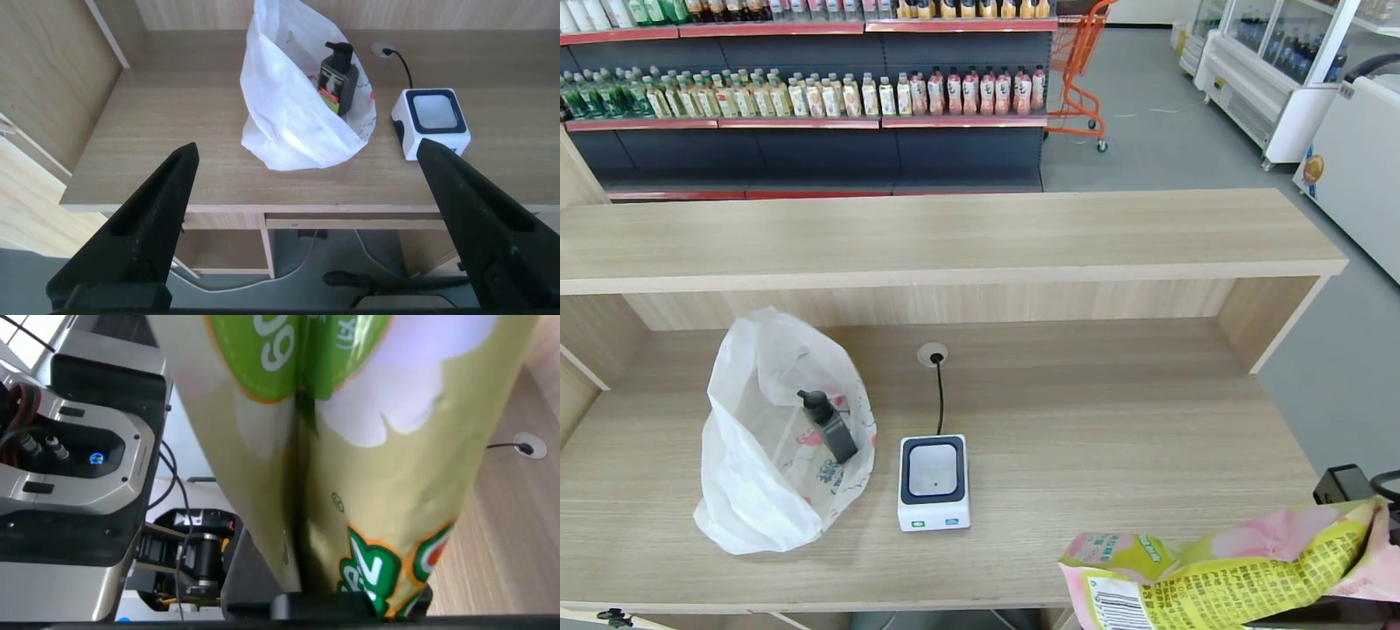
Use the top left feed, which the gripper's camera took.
Query: Is it more than 0.5 meters from the camera to the bag located at [289, 113]?
Result: no
Query: Tell me by how much the spot at [289, 45] is farther from the camera than the spot at [202, 189]. Answer in meters.
Result: 0.136 meters
Query: Could you estimate how far the spot at [360, 270] is from the camera? Answer in meters.
Result: 1.021 meters
Query: Where along the depth axis is the spot at [381, 107], counting from the camera? Answer in meters.
Result: 0.537 meters
Query: How far into the scene is the spot at [171, 63], counting from the camera? Answer in meters.
Result: 0.612 meters
Query: how far away is the spot at [360, 270] from the bag located at [289, 113]
Answer in meters.
Result: 0.800 meters
Query: Give me the direct distance from the spot at [171, 63] to the spot at [289, 45]. Answer in meters.
Result: 0.247 meters
